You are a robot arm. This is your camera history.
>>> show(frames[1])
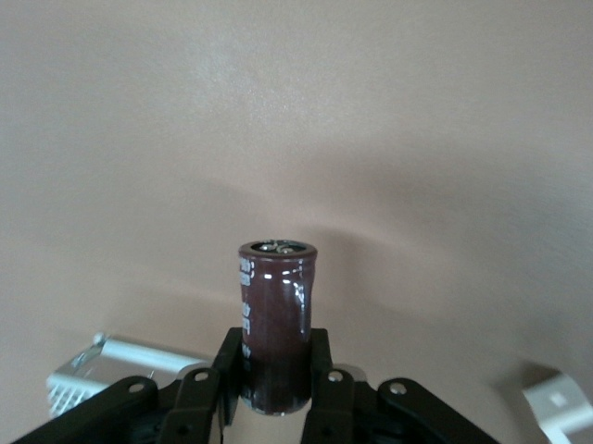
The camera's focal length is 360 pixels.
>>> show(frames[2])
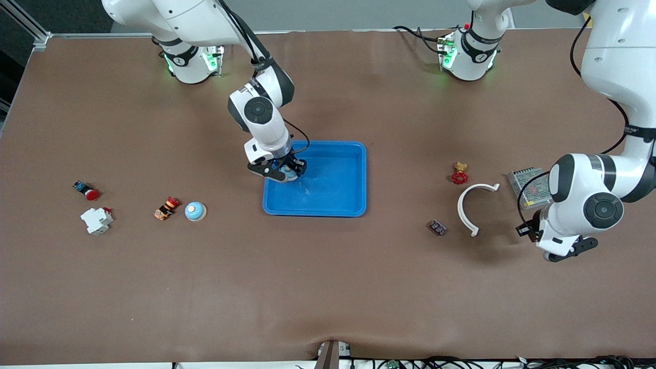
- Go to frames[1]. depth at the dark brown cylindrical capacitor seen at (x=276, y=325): 12.5 cm.
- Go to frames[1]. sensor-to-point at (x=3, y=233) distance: 24.6 cm.
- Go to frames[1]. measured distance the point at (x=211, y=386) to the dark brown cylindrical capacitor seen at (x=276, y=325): 2.8 cm.
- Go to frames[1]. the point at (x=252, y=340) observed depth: 12.8 cm.
